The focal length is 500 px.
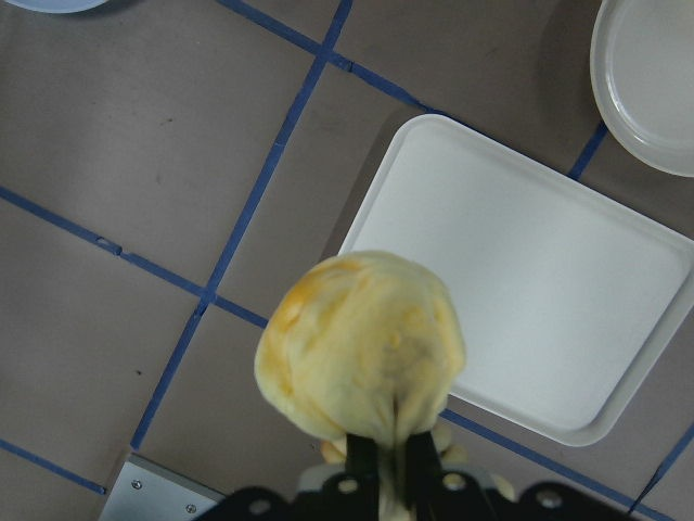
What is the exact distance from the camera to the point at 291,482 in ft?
1.688

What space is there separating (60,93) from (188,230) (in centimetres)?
15.7

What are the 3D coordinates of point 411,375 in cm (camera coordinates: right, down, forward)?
(1.8, 3.4, 14.9)

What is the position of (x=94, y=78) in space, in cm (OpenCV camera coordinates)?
(-21.6, -15.5, 42.8)

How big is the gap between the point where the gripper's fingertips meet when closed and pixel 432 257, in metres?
0.307

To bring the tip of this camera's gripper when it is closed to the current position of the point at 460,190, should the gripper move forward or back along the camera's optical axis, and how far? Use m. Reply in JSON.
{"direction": "forward", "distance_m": 0.280}

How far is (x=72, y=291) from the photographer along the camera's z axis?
473 mm

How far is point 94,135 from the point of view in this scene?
43.9cm

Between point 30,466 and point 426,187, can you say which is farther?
point 30,466

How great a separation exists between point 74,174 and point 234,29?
191 mm

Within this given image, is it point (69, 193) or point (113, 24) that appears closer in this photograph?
point (113, 24)

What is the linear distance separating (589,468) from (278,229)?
0.387 meters

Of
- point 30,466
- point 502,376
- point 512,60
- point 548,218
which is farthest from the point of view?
point 30,466

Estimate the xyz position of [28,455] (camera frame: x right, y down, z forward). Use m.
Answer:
(-0.330, 0.201, 0.516)

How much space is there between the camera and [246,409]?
19.57 inches

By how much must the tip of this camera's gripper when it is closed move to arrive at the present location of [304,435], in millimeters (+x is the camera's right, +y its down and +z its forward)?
(-57, 117, 342)

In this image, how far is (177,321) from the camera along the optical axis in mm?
477

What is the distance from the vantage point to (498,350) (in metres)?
0.474

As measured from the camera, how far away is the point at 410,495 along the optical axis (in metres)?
0.134

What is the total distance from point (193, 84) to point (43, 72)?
0.129 metres

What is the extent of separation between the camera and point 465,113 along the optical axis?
1.400ft

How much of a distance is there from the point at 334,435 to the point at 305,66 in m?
0.349

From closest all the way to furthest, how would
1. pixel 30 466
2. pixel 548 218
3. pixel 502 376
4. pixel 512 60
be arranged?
pixel 512 60
pixel 548 218
pixel 502 376
pixel 30 466

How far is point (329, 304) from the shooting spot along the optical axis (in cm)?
15.9

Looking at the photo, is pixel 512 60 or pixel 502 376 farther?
pixel 502 376

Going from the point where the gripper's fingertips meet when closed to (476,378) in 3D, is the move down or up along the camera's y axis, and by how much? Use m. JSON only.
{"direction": "down", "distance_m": 0.055}

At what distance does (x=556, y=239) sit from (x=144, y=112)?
1.235 ft
